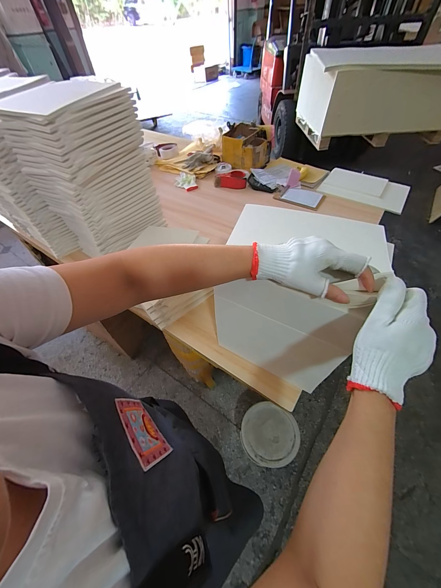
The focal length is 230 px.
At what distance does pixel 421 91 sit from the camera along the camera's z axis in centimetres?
144.6

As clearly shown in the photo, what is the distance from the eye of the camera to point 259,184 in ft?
3.732

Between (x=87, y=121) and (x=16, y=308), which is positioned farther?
(x=87, y=121)

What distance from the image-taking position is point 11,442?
16.4 centimetres

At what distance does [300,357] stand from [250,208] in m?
0.325

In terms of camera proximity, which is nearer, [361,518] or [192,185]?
[361,518]

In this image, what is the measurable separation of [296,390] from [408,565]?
1035mm

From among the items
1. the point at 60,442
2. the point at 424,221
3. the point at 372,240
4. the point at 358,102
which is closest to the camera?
the point at 60,442

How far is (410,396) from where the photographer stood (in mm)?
1337

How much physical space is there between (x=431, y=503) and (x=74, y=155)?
185.2 centimetres

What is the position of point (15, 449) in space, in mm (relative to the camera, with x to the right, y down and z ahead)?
(-145, 110, 164)

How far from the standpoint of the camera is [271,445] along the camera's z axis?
0.977m

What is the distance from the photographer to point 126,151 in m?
0.663

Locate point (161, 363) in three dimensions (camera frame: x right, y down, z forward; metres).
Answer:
(-0.368, 0.428, 1.442)

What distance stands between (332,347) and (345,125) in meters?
2.076

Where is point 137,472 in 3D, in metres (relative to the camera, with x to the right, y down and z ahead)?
(-0.081, 0.174, 0.227)

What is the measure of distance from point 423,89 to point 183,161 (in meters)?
1.554

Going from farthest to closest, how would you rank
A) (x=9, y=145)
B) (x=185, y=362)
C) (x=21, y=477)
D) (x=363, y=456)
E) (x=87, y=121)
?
1. (x=185, y=362)
2. (x=9, y=145)
3. (x=87, y=121)
4. (x=363, y=456)
5. (x=21, y=477)

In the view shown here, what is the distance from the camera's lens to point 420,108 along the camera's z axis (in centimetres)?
152.5

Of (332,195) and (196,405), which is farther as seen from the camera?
(196,405)

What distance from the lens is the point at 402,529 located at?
985 mm

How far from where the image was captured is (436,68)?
134.0 cm

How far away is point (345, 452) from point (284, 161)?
139.9 cm
